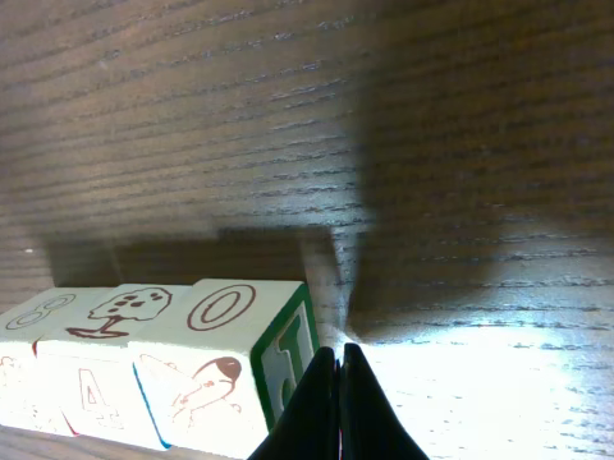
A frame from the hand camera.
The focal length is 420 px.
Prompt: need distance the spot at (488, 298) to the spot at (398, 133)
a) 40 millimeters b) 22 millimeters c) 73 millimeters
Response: a

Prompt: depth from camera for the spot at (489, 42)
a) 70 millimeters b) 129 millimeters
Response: a

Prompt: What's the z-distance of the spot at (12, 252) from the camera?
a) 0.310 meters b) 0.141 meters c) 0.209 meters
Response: b

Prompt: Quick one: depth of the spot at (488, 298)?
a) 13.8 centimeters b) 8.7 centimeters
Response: b

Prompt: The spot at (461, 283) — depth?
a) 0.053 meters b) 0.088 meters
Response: b

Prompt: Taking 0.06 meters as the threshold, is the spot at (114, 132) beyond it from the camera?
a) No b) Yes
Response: b

